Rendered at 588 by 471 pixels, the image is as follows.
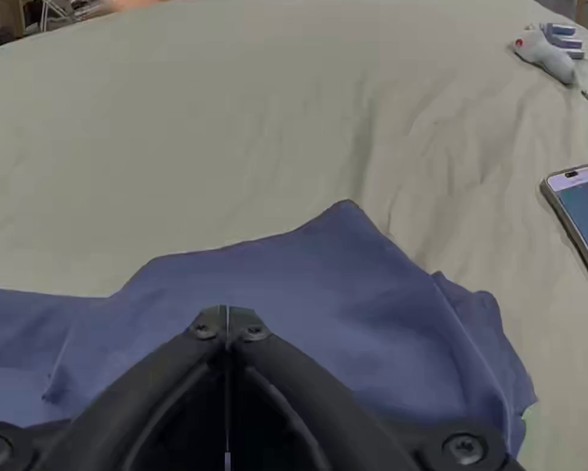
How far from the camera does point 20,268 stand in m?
0.234

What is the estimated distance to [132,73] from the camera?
1.484ft

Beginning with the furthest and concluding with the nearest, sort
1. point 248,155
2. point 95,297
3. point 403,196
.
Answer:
point 248,155 > point 403,196 > point 95,297

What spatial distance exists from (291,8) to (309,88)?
0.357 metres

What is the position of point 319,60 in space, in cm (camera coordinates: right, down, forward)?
(4.1, -22.9, 41.7)

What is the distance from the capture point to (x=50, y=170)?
31.2cm

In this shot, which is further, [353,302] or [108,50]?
[108,50]

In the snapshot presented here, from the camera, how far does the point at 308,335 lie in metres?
0.183

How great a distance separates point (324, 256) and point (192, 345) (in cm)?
14.4

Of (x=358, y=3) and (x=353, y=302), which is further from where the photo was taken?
(x=358, y=3)

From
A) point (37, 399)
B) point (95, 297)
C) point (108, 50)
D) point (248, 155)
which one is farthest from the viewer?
point (108, 50)

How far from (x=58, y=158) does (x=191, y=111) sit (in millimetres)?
172

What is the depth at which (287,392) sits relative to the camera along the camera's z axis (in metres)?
0.087

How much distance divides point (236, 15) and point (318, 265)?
24.06 inches

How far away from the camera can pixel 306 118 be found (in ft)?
1.099

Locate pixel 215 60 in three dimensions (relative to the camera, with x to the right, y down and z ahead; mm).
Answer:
(-111, -258, 451)

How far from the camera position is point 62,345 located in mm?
177

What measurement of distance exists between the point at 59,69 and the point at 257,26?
0.414 meters

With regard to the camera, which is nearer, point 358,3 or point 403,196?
point 403,196

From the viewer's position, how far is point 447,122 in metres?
0.315

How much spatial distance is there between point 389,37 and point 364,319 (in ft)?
1.451

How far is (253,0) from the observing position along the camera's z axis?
2.197 feet

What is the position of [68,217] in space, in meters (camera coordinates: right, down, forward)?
(-0.205, -0.009, 0.270)
